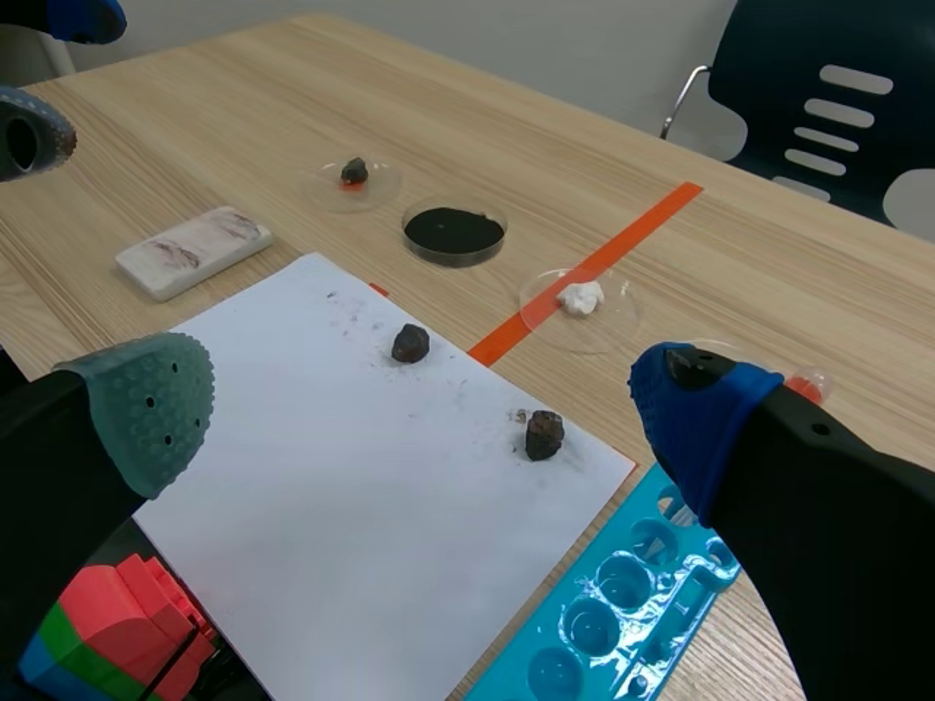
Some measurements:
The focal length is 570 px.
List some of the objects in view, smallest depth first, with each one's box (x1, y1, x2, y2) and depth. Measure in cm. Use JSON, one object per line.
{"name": "blue plastic tray", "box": [466, 466, 739, 701], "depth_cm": 20.7}
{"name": "red plastic block", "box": [60, 555, 213, 701], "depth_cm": 22.7}
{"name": "white paper sheet", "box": [137, 256, 633, 701], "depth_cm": 30.6}
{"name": "dark rock", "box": [526, 410, 565, 461], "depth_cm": 33.0}
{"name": "dark rock", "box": [392, 324, 430, 364], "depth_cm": 37.6}
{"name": "orange tape strip", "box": [469, 183, 703, 367], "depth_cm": 41.3}
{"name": "white rock", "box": [558, 282, 605, 315], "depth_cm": 42.0}
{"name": "petri dish", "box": [519, 267, 640, 355], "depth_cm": 42.1}
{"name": "white marble block", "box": [115, 207, 273, 302], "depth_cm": 43.2}
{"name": "black powder", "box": [405, 207, 505, 256], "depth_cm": 48.7}
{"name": "petri dish", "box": [400, 193, 508, 267], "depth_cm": 48.8}
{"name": "dark rock", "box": [340, 158, 368, 185], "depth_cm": 52.1}
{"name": "petri dish", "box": [301, 150, 402, 213], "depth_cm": 53.3}
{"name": "black plastic chair", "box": [660, 0, 935, 225], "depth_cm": 99.1}

